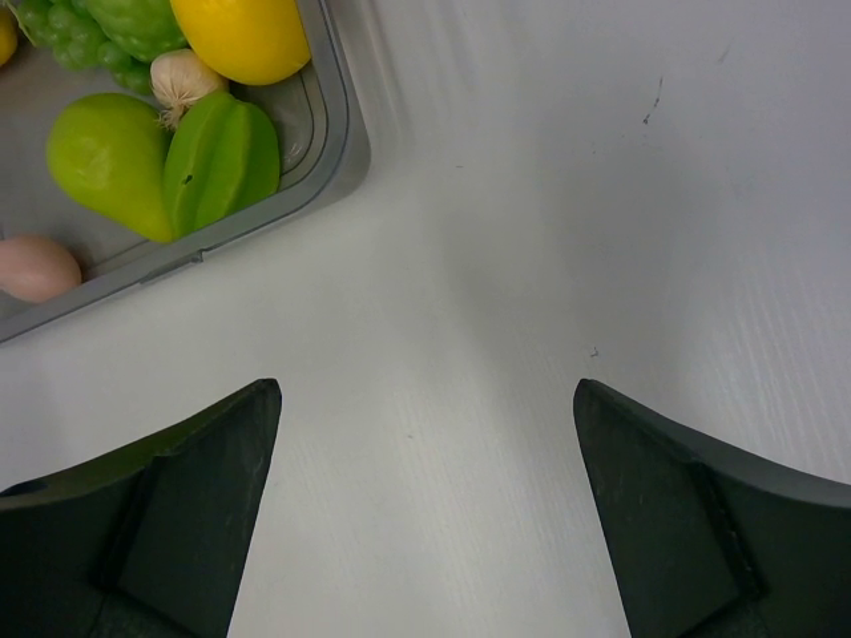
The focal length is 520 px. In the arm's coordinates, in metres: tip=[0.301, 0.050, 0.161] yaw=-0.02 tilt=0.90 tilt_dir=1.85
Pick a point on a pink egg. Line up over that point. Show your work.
Pink egg: pixel (40, 271)
Spot straight below the gripper: (519, 353)
Gap right in the picture ~ -0.320 m
Gap up in the picture ~ 0.052 m
Picture right, in the arm's axes = (cos(yaw), sin(yaw)) = (cos(-0.02), sin(-0.02)) = (1.000, -0.020)
Picture up, in the arm's axes = (-sin(yaw), cos(yaw)) = (0.020, 1.000)
Move = gap right * picture right + gap up * picture up = -0.320 * (1.000, -0.020) + 0.052 * (0.020, 1.000) = (-0.319, 0.058) m
Target = tip + move = (0.301, 0.050) + (-0.319, 0.058) = (-0.018, 0.108) m
Distance to move = sqrt((-0.319)**2 + 0.058**2) = 0.324 m
Lined up already (within 0.02 m)? 0.324 >= 0.02, so no
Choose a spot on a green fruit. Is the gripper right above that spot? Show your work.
Green fruit: pixel (108, 142)
Spot straight below the gripper: (519, 353)
Gap right in the picture ~ -0.223 m
Gap up in the picture ~ 0.122 m
Picture right, in the arm's axes = (cos(yaw), sin(yaw)) = (cos(-0.02), sin(-0.02)) = (1.000, -0.020)
Picture up, in the arm's axes = (-sin(yaw), cos(yaw)) = (0.020, 1.000)
Move = gap right * picture right + gap up * picture up = -0.223 * (1.000, -0.020) + 0.122 * (0.020, 1.000) = (-0.221, 0.126) m
Target = tip + move = (0.301, 0.050) + (-0.221, 0.126) = (0.080, 0.176) m
Distance to move = sqrt((-0.221)**2 + 0.126**2) = 0.254 m
Lined up (within 0.02 m)? 0.254 >= 0.02, so no
